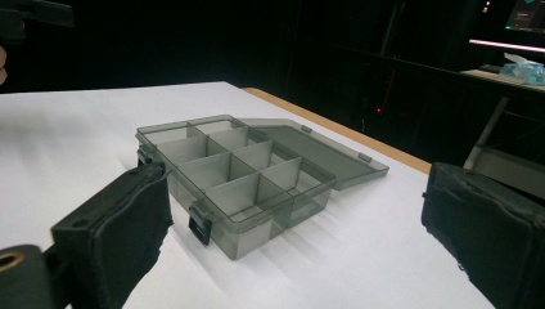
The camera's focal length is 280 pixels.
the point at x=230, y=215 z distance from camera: 270 millimeters.
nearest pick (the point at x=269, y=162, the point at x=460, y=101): The point at x=269, y=162.
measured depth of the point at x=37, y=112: 416 millimeters.
